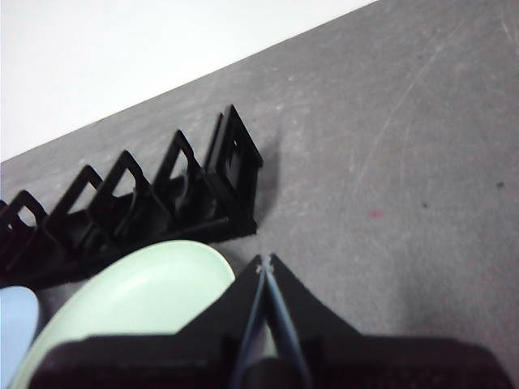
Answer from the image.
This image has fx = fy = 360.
For the green plate near <163, 284>, what's the left/right correction for the gripper, in inches? Answer: About 3.6 inches left, I think.
How far does the arm still need to advance before the fingertips are even with the green plate near <163, 284>, in inches? Answer: 6.4 inches more.
